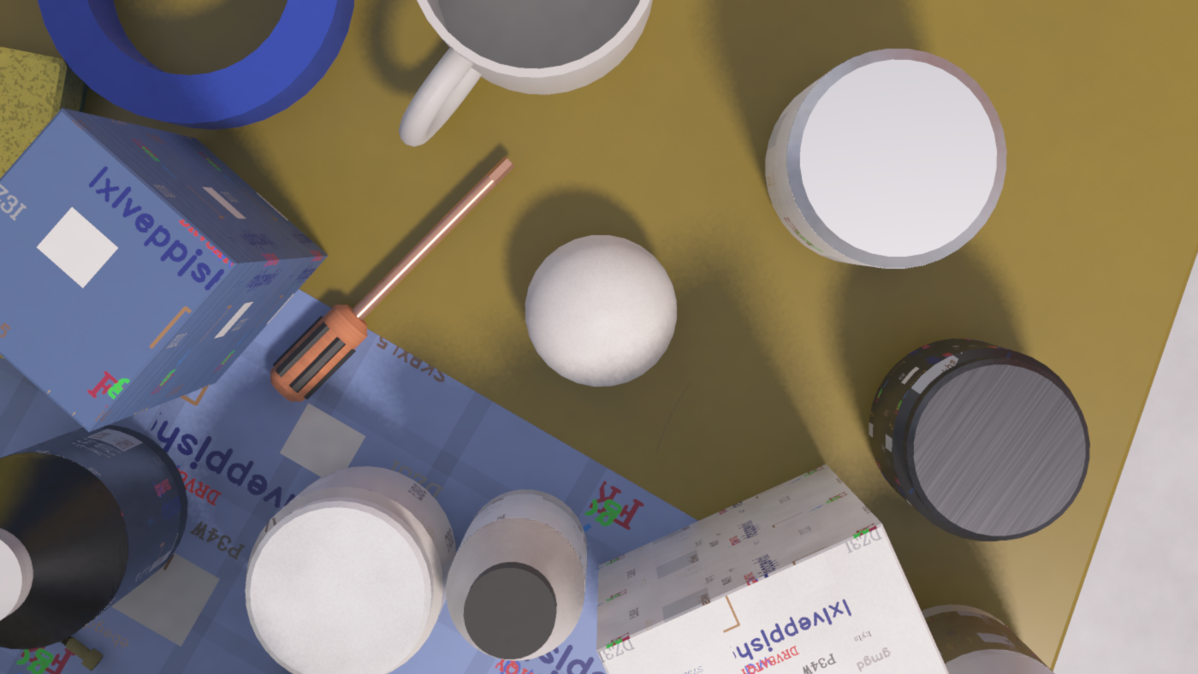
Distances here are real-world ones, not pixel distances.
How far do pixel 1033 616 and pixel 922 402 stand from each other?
0.142m

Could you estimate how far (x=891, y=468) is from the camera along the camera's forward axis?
31.13 inches

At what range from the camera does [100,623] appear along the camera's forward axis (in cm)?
85.6

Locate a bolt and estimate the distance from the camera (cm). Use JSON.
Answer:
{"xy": [83, 653], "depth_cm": 85.1}

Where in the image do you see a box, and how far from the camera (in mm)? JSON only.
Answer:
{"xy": [135, 266], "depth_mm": 640}

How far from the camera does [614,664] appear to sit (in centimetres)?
68.0

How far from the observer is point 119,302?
640mm

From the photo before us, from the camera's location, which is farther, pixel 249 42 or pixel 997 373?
pixel 249 42

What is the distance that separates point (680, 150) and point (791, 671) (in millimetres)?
243

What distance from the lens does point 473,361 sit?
85.1cm

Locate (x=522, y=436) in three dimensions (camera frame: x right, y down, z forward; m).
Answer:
(-0.030, 0.039, 0.852)

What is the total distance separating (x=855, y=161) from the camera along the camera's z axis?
73.7 centimetres

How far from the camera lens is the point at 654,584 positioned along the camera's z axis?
75.3 cm

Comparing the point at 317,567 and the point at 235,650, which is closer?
the point at 317,567

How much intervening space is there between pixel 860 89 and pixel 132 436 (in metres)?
0.308

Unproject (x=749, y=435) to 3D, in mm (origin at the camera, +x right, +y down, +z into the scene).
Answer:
(58, 38, 852)

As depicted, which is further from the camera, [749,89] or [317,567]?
[749,89]

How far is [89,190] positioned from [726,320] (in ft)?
0.956

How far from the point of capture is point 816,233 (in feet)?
2.435
